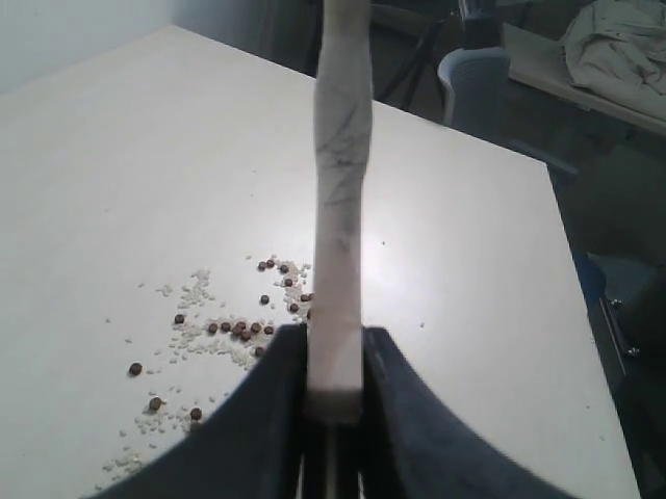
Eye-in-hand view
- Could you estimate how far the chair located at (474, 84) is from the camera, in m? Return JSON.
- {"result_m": 1.085}
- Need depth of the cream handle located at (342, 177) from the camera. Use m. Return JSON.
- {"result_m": 0.103}
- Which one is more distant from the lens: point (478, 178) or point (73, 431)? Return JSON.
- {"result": "point (478, 178)"}
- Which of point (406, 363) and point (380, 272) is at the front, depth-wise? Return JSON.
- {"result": "point (406, 363)"}
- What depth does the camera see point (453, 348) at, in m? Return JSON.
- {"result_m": 0.455}
